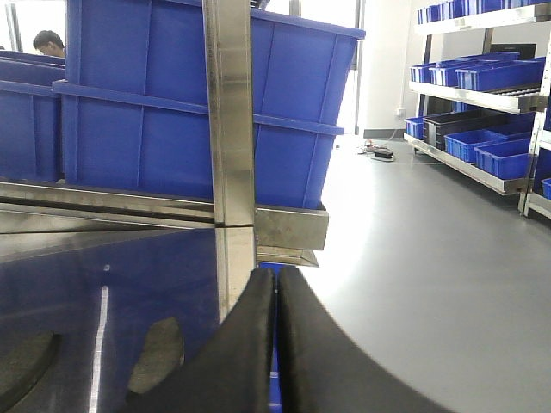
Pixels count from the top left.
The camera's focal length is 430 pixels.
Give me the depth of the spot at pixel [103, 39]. 25.6 inches
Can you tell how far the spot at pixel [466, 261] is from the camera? 93.6 inches
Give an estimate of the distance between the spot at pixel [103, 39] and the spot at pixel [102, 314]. 16.8 inches
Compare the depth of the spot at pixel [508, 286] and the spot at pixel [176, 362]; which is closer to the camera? The spot at pixel [176, 362]
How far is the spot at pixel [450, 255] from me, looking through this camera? 96.6 inches
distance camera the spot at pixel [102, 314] 17.0 inches
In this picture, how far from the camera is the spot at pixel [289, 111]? 28.0 inches
